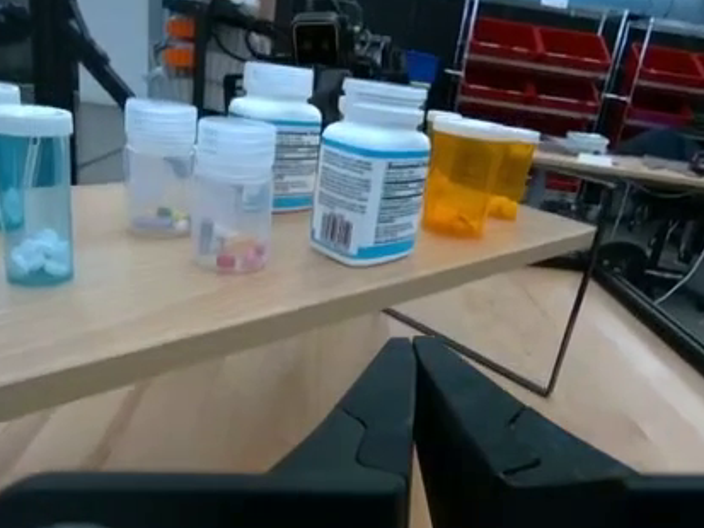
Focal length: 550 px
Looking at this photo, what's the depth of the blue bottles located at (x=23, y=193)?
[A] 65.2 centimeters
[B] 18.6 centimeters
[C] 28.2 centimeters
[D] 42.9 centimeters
B
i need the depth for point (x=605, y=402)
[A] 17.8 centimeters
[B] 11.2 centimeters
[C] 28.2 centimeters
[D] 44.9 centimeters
D
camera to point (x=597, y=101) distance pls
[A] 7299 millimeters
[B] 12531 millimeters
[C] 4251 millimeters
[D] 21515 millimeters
C
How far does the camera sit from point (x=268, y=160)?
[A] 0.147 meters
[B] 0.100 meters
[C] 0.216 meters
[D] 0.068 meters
C
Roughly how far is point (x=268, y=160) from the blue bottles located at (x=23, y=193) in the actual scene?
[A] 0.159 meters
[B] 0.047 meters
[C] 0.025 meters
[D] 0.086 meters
D
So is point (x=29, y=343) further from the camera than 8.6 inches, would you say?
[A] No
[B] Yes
A
